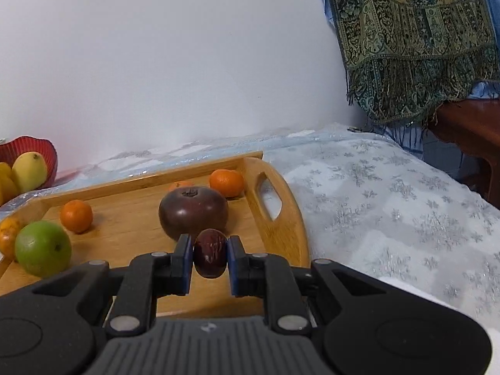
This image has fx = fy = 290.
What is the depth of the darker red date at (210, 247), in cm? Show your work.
Real span ≈ 2.4 cm
Edges: (210, 228), (210, 278)
Span in the image = 278 - 228 = 50 px
Distance = focal length * real span / span in the image = 290 * 2.4 / 50 = 13.9 cm
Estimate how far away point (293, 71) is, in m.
0.653
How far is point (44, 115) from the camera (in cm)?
66.8
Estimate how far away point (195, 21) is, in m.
0.602
